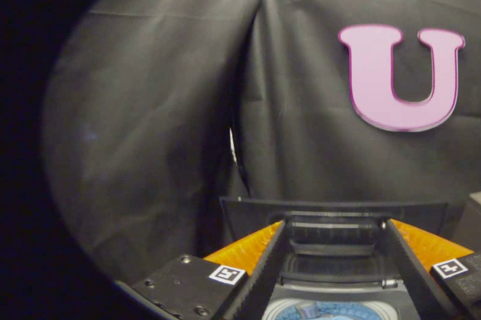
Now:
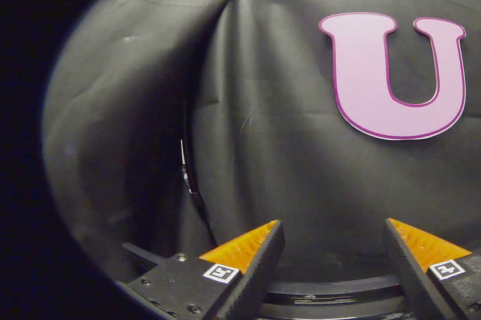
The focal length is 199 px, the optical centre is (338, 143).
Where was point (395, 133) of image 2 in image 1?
[395, 125]
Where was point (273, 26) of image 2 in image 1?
[302, 37]
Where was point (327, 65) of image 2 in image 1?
[345, 72]
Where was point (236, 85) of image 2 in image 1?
[276, 86]
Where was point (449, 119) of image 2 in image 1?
[440, 117]
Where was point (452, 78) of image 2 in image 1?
[446, 83]
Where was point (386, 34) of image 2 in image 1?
[393, 45]
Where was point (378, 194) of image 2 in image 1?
[379, 170]
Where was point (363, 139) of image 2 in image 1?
[372, 129]
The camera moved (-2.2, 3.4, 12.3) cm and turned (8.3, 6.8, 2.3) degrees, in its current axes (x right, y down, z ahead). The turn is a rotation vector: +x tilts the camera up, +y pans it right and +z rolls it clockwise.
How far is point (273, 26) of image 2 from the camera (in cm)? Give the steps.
Same point in image 1: (302, 37)
Lens distortion: too large to triangulate
Estimated depth ≈ 30.0 cm
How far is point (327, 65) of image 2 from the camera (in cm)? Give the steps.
Same point in image 1: (345, 72)
Lens distortion: too large to triangulate
Estimated depth ≈ 31.3 cm
